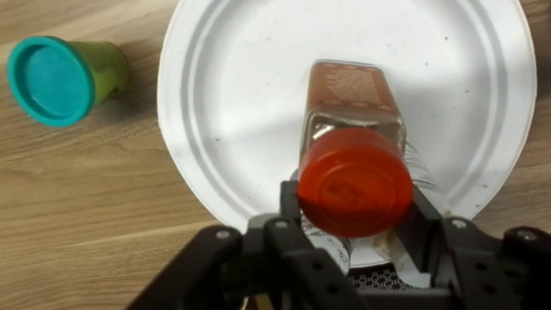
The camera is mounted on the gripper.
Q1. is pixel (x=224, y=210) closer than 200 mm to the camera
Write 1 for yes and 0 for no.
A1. 0

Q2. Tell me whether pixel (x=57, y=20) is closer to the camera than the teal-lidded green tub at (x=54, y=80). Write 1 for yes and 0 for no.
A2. 0

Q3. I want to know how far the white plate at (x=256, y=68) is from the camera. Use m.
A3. 0.244 m.

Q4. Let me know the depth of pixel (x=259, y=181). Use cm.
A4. 26.9 cm.

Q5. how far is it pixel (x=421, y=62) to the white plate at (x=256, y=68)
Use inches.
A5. 4.0 in.

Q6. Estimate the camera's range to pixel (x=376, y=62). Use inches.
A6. 9.0 in.

